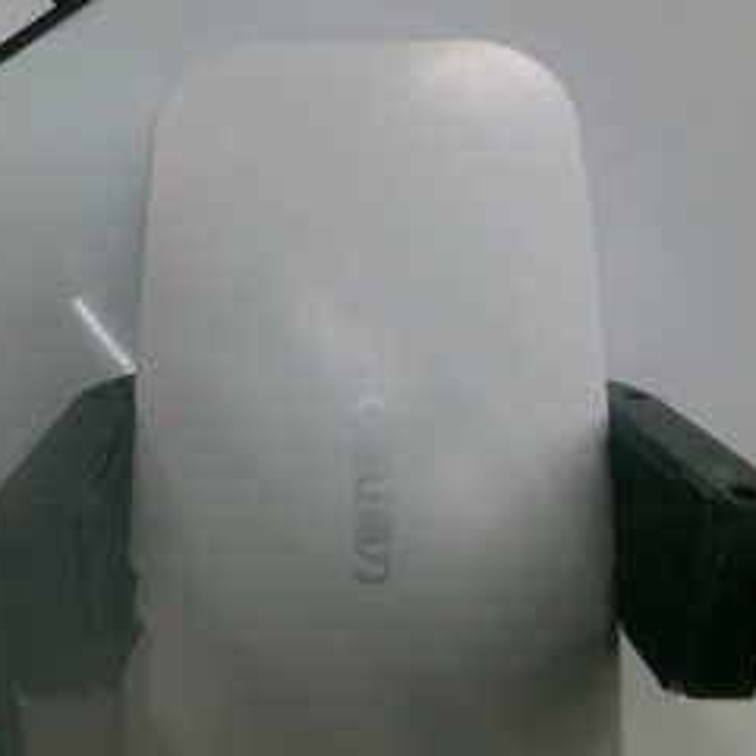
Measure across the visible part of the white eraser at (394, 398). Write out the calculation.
Physical size ≈ 5.9 cm
Edges: (140, 398), (606, 398)
Size in pixels = 606 - 140 = 466 px
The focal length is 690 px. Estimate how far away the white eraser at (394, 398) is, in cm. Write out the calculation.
Distance = focal length · physical size / size in pixels = 690 · 5.9 / 466 = 8.7 cm
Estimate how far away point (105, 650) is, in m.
0.074
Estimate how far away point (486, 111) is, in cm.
9.7
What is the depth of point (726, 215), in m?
0.126
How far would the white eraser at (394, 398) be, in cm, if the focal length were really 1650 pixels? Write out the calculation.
Distance = focal length · physical size / size in pixels = 1650 · 5.9 / 466 = 20.9 cm
